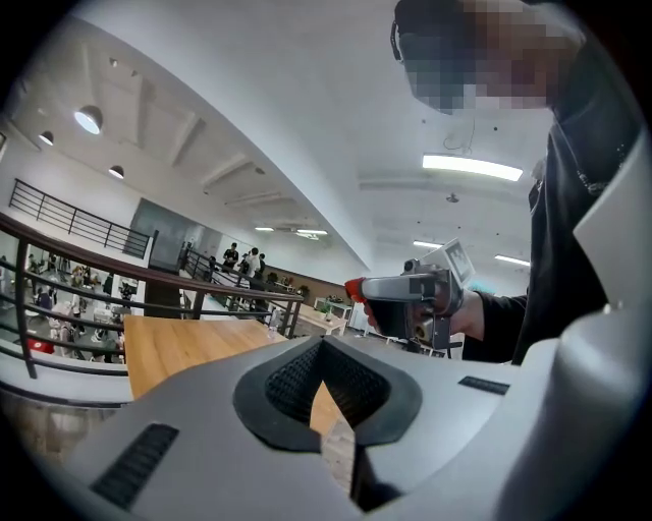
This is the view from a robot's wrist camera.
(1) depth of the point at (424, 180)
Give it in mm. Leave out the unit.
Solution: 2108
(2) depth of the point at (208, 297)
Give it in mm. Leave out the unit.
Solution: 2822
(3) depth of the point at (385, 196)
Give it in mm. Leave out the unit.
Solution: 2815
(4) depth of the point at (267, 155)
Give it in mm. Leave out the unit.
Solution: 1056
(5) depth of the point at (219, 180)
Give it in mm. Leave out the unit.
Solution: 3654
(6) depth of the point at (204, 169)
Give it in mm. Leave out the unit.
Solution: 3253
